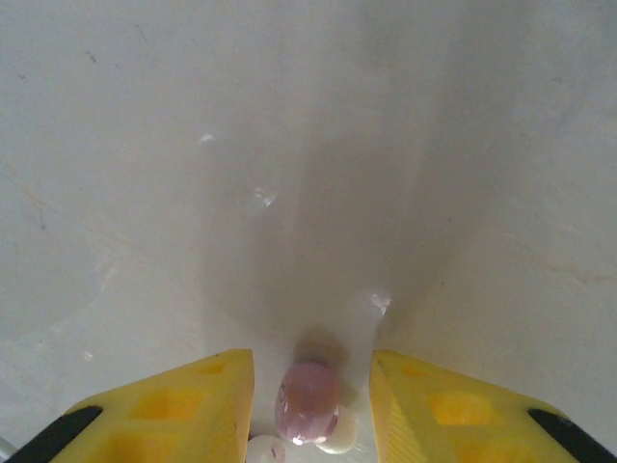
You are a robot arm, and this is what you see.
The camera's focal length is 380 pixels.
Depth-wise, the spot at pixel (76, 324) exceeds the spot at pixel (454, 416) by 1.9 in.
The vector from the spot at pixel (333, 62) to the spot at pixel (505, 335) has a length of 2.6 in.
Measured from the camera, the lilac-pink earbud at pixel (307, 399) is 3.5 in away.
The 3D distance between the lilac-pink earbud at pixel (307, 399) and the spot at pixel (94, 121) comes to 3.2 in.
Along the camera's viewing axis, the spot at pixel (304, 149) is 3.0 in out.
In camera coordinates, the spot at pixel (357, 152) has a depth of 2.9 in.
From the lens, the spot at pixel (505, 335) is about 3.2 in away.
